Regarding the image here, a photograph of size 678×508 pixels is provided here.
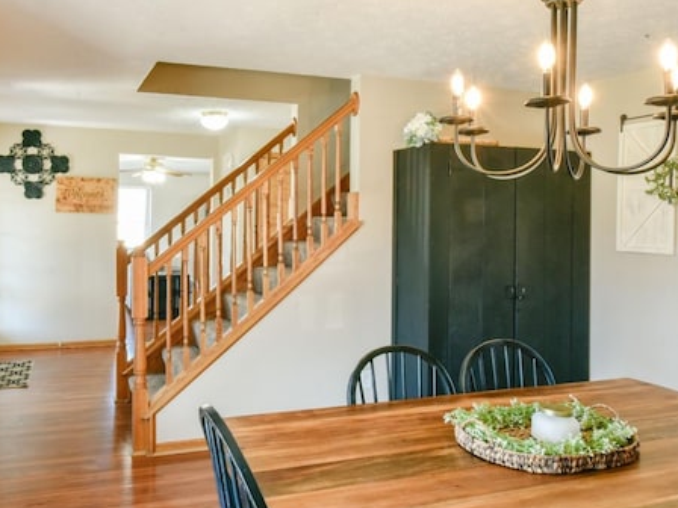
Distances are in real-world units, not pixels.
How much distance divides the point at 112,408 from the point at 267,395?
4.70 ft

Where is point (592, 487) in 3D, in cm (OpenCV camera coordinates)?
(66, 61, 165)

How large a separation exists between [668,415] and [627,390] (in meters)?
0.35

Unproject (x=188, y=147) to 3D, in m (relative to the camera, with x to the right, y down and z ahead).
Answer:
(-1.87, -1.33, 7.49)

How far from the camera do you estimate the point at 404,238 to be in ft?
13.8

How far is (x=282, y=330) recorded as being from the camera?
402 centimetres

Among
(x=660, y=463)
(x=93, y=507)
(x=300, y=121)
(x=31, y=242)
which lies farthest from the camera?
(x=31, y=242)

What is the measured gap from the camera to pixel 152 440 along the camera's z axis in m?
3.69

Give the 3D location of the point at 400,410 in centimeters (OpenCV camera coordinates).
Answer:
(22, 57, 227)

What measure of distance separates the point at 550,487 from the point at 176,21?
271 centimetres

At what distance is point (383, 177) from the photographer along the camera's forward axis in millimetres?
4326

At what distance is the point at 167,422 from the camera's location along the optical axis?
3.75 meters

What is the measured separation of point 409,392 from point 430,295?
0.64 meters

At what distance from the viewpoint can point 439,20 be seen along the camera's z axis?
10.2 ft

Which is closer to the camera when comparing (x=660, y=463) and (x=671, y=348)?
(x=660, y=463)

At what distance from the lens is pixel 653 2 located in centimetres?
288

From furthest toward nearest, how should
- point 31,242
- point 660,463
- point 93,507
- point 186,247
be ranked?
point 31,242, point 186,247, point 93,507, point 660,463

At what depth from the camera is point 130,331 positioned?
6.01 metres

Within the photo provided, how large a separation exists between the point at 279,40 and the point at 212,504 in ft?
8.25

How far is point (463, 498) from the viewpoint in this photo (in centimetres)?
156

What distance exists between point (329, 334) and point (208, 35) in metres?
2.05

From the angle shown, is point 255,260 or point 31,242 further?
point 31,242

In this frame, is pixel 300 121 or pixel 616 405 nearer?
pixel 616 405
